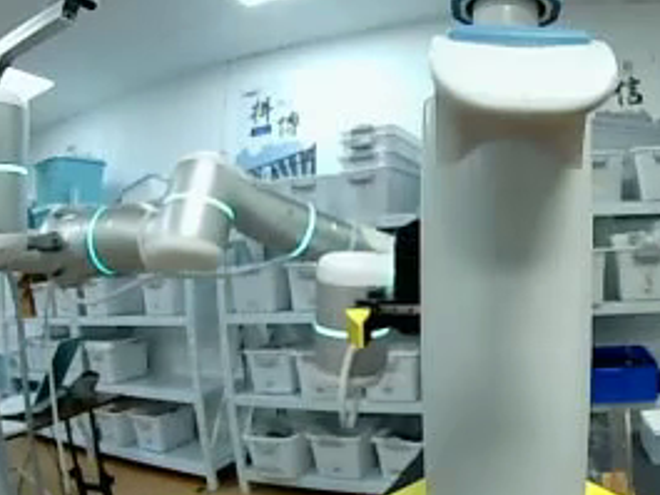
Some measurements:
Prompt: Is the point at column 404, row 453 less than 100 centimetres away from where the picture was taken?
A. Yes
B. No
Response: B.

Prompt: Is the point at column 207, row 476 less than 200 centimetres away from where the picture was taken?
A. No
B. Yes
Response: A.

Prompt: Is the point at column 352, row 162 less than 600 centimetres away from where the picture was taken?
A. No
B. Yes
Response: B.

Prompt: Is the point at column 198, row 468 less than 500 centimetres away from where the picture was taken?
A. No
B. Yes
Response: B.

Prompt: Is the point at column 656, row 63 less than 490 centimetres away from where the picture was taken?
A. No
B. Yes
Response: B.

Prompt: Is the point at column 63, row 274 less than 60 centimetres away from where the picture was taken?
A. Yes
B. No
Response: B.

